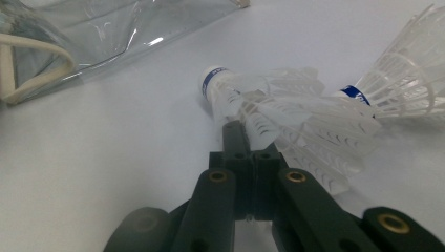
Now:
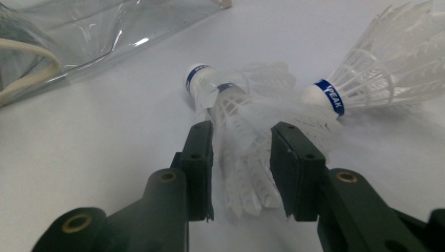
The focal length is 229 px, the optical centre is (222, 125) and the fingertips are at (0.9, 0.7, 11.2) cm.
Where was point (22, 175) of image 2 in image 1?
[32, 176]
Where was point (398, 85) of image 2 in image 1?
[439, 94]
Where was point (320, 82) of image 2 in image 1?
[348, 88]
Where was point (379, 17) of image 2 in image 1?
[417, 18]
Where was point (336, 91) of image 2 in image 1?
[366, 99]
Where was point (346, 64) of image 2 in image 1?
[378, 69]
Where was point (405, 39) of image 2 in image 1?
out of view
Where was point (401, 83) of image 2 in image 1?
[442, 92]
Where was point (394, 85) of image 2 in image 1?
[435, 94]
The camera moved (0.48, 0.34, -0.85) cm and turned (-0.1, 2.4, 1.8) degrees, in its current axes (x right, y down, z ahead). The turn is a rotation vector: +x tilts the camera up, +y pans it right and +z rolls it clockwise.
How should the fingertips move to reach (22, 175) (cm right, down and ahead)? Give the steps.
In image 1: (32, 176)
Lens distortion: small
Corrected for the turn = (32, 176) rotated by (0.1, -2.4, -1.8) degrees = (17, 184)
Parallax in y = 184 − 175 = 9 px, too small to triangulate
Depth by eye ≈ 15.5 cm
Right of the camera ≈ -13.7 cm
Down from the camera ≈ 3.4 cm
From the fingertips = (right, down, depth) − fingertips = (-13.7, 3.4, 15.5) − (0.9, 0.7, 11.2) = (-14.6, 2.7, 4.3) cm
Would the fingertips close on that exact spot? no
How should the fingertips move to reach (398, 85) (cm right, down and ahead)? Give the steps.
In image 1: (439, 94)
Lens distortion: small
Corrected for the turn = (439, 94) rotated by (0.1, -2.4, -1.8) degrees = (421, 88)
Parallax in x = 421 − 398 = 23 px
Pixels from centre = 421 − 222 = 199 px
Depth = (focal length × move right − pixels from centre × move ahead) ÷ parallax = (229 × 0.48 − 199 × (-0.85)) ÷ 23 = (109.92 − (-169.15)) ÷ 23 = 279.07 ÷ 23 = 12.1 cm
Right of the camera = (x − centre x) × depth ÷ focal length = (398 − 222) × 12.1 ÷ 229 = 9.3 cm
Down from the camera = (y − centre y) × depth ÷ focal length = (85 − 125) × 12.1 ÷ 229 = -2.1 cm
From the fingertips = (right, down, depth) − fingertips = (9.3, -2.1, 12.1) − (0.9, 0.7, 11.2) = (8.4, -2.8, 0.9) cm
Would the fingertips close on that exact spot? no
